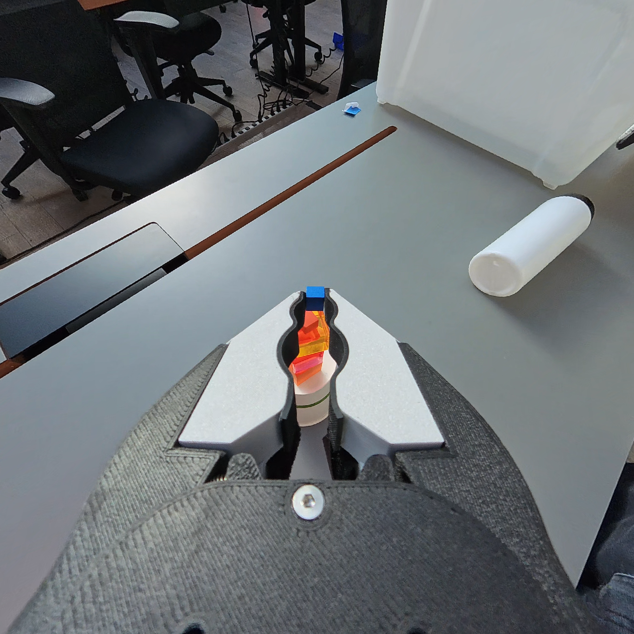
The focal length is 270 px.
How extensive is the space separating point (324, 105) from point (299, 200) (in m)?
2.206

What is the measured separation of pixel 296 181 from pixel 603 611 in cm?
64.8

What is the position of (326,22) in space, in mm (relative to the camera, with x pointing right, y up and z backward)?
(100, 3229, -2921)

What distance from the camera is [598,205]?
0.492 metres

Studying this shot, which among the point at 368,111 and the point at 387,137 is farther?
the point at 368,111

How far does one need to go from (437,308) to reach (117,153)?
121.5cm

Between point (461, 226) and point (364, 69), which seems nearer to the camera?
point (461, 226)

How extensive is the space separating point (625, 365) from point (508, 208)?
0.299 m

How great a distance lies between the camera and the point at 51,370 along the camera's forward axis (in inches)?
13.02

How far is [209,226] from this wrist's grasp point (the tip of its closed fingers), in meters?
0.374

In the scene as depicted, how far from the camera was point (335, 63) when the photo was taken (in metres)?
2.442

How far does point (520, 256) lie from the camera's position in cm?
34.1

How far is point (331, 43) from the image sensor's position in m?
2.684

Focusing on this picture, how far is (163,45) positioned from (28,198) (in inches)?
46.37

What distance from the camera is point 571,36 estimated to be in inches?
14.99

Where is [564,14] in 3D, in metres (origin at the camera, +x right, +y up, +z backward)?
(0.347, 0.425, -0.373)

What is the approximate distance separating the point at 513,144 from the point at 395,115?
0.875 feet

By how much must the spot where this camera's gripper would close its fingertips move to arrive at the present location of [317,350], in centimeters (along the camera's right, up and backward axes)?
(0.1, -3.8, -3.6)

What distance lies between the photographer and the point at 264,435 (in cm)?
6.8

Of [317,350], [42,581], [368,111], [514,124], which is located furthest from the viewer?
[368,111]

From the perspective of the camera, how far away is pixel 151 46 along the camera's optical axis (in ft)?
3.356

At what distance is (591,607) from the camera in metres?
0.235

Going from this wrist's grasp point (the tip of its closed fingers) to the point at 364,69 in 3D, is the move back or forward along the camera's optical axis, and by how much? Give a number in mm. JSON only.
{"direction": "forward", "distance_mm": 880}

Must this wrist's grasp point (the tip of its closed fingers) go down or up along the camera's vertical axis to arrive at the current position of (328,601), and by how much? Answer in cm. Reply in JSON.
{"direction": "down", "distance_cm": 5.6}

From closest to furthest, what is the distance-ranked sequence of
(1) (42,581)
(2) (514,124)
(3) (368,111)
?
1. (1) (42,581)
2. (2) (514,124)
3. (3) (368,111)

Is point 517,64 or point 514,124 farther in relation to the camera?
point 514,124

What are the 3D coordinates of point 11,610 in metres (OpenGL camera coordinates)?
(-0.267, -0.257, -0.233)
